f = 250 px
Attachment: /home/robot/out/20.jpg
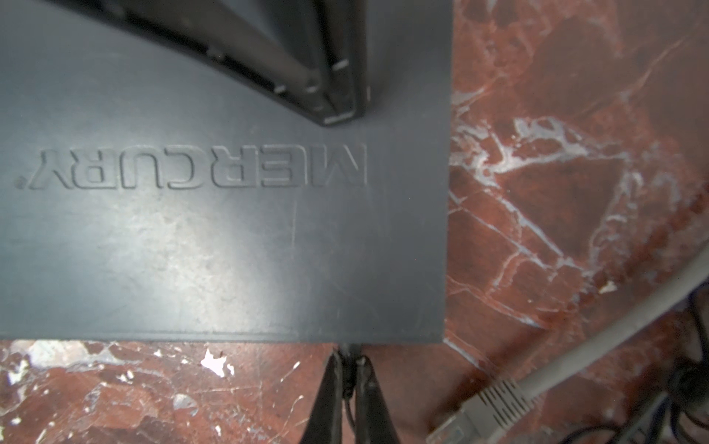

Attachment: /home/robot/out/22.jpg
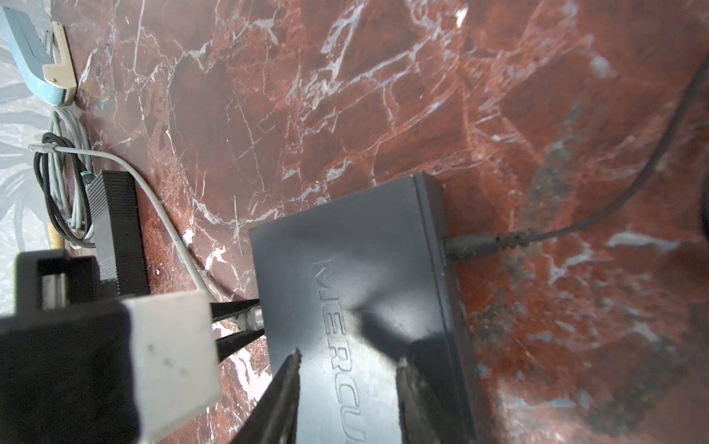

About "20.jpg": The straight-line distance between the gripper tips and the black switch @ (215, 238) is 6.3 cm.
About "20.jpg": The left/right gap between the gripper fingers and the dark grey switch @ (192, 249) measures 4.9 cm to the left.
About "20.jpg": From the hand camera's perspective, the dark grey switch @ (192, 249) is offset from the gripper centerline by 4.4 cm up.
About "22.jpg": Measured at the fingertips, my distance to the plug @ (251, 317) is 9.0 cm.
